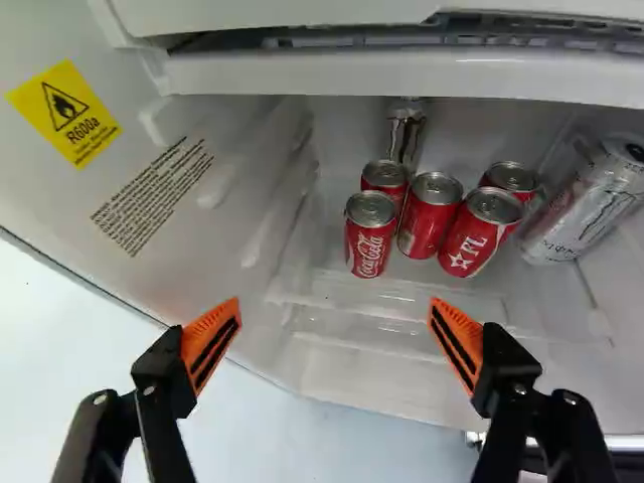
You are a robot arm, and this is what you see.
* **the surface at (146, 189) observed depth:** 5 in.
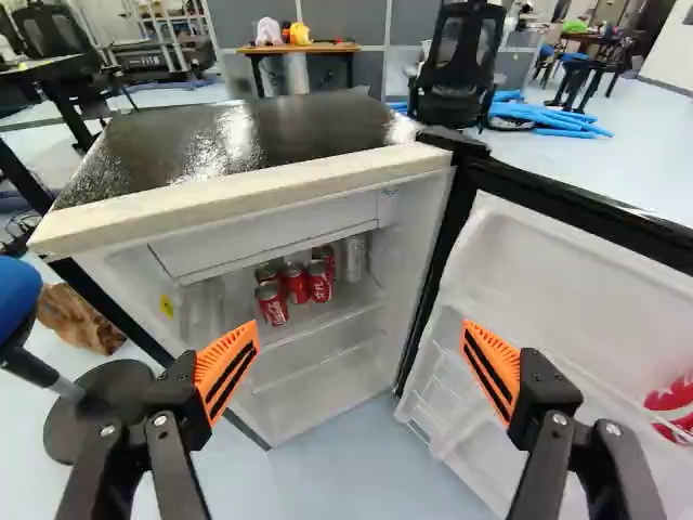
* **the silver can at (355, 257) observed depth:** 25 in.
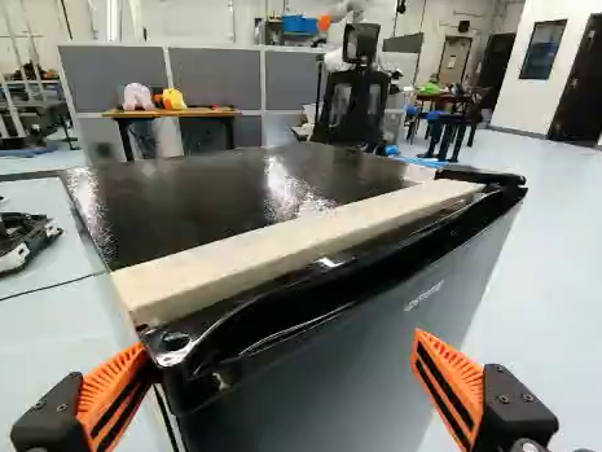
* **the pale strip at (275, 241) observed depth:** 9 in.
